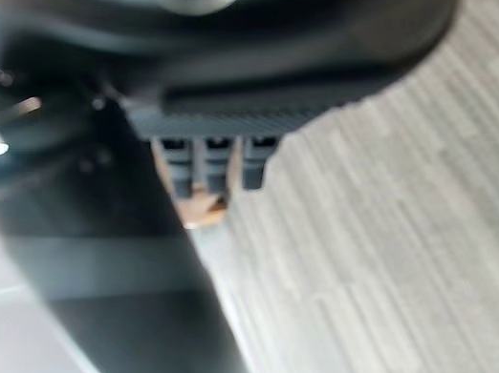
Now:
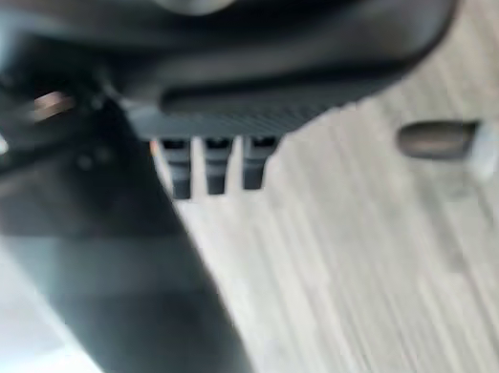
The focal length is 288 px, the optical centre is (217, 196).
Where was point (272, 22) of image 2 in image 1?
on the gripper
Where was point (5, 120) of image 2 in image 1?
on the gripper
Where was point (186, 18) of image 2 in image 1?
on the gripper
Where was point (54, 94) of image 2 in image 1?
moved
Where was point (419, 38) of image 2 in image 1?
on the gripper
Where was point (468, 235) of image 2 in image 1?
out of view
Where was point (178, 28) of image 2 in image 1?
on the gripper
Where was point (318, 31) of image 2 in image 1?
on the gripper
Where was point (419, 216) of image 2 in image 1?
out of view
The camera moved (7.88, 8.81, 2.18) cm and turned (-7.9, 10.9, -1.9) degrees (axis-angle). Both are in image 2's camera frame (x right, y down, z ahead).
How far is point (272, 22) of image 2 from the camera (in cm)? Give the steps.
Match in image 1: it moves with the camera, so can't triangulate
Depth ≈ 4.9 cm
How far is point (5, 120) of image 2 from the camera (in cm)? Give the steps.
Match in image 1: it moves with the camera, so can't triangulate
Depth ≈ 5.4 cm
